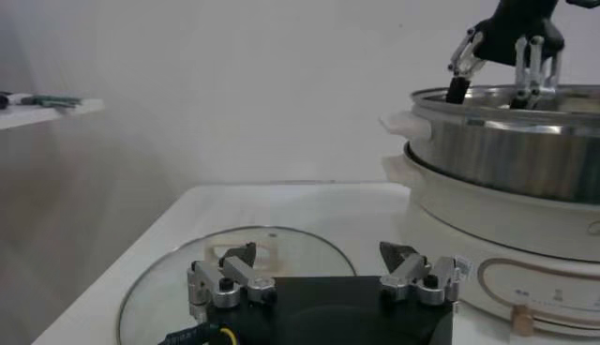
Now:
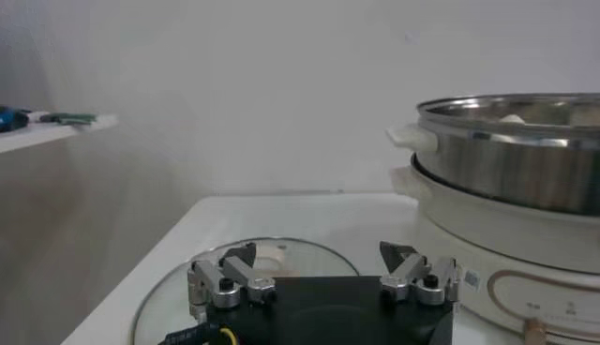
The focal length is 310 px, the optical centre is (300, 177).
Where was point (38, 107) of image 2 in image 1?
[20, 90]
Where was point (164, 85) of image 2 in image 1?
[153, 70]
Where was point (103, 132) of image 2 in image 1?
[89, 116]
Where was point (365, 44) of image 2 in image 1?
[359, 31]
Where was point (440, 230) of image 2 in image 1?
[431, 218]
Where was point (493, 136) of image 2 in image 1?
[487, 123]
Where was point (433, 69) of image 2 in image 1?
[427, 59]
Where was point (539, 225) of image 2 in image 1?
[530, 212]
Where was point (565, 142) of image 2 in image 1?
[559, 129]
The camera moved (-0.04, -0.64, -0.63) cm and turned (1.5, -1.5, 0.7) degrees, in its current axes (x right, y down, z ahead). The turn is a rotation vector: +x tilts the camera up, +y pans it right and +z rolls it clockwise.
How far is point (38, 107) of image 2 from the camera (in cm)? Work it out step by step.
In image 1: (20, 90)
Lens distortion: small
Without the rotation = (20, 90) rotated by (-1.5, 1.5, -0.7) degrees = (35, 104)
Disparity in x = 35 - 38 = -3 px, too small to triangulate
Depth: about 71.2 cm
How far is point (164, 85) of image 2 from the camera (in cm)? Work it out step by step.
In image 1: (153, 70)
Lens distortion: small
Without the rotation = (153, 70) rotated by (-1.5, 1.5, -0.7) degrees = (163, 82)
Disparity in y = 82 - 85 = -3 px, too small to triangulate
Depth: about 67.1 cm
